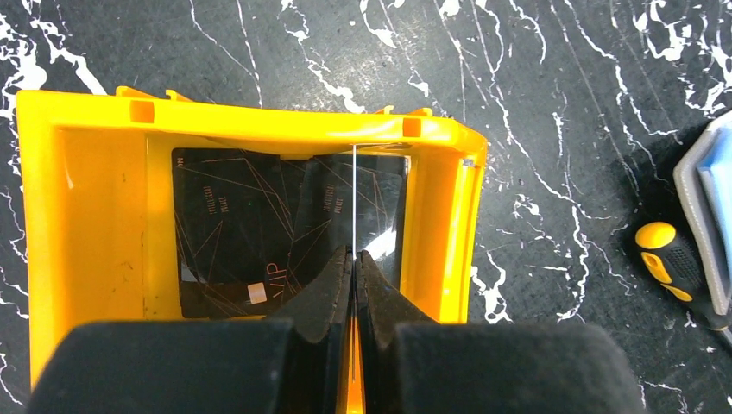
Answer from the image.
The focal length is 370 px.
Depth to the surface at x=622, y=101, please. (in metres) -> 0.233 m
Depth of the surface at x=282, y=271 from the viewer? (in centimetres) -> 20.7 cm
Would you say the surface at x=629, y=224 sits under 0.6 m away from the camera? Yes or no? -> yes
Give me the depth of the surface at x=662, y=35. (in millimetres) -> 230 mm
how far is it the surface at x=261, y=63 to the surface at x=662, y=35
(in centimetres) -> 24.6 cm
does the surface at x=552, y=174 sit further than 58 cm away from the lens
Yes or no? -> no
